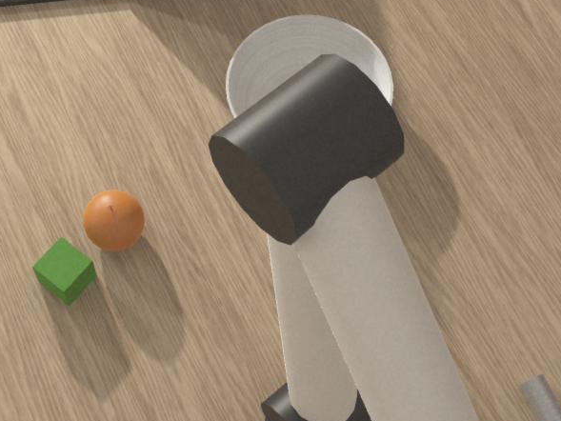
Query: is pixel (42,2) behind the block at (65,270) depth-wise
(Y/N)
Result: Y
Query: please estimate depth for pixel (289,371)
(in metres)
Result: approximately 0.92 metres
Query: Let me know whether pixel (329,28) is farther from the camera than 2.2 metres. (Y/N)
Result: N
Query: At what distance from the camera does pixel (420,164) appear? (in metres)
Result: approximately 1.27 metres
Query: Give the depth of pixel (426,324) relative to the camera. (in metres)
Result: approximately 0.67 metres
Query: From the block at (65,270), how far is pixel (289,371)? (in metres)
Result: approximately 0.33 metres
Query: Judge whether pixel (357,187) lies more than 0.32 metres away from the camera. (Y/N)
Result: Y
